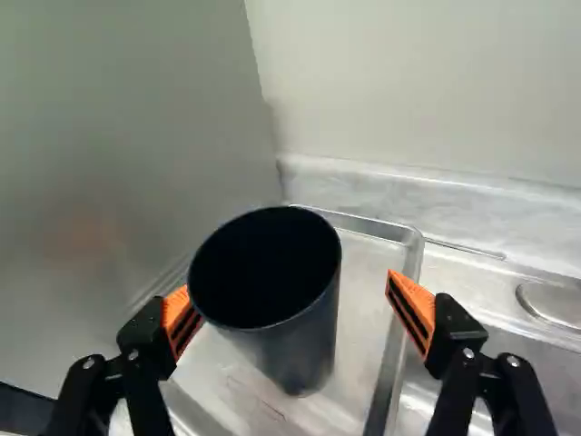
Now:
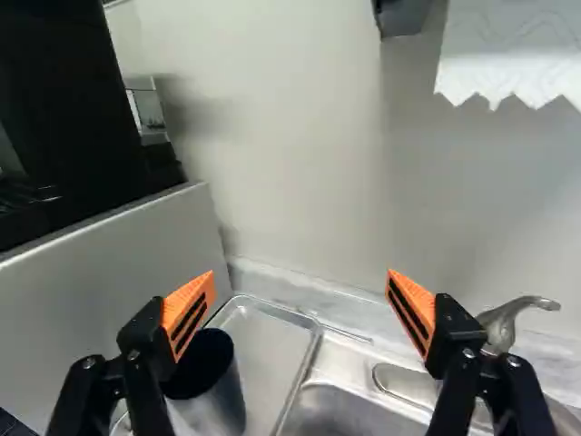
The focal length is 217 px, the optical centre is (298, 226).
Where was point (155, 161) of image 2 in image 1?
out of view
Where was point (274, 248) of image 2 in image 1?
[345, 126]
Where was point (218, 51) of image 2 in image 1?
out of view
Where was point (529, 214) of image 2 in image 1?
out of view
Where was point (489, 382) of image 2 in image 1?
on the gripper
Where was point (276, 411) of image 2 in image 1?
[381, 342]
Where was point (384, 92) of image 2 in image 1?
out of view
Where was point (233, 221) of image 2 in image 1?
[280, 88]
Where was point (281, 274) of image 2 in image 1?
[355, 168]
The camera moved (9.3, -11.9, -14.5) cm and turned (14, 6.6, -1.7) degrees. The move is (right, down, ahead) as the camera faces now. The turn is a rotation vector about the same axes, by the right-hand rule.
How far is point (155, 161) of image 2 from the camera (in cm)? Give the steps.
Same point in image 1: out of view, so can't triangulate
Estimated depth ≈ 35.2 cm
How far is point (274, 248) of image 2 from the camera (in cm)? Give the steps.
Same point in image 1: (345, 126)
Lens distortion: small
Without the rotation = (345, 126) rotated by (-14, -6.6, 1.7) degrees = (319, 187)
Shift in y = 187 - 248 = -61 px
Pixels from centre = 187 - 226 = -39 px
Depth = (focal length · move down - pixels from centre · move ahead) / shift = (217 · (-11.9) - (-39) · (-14.5)) / (-61) = (-2582.3 - 565.5) / (-61) = -3147.8 / (-61) = 51.6 cm
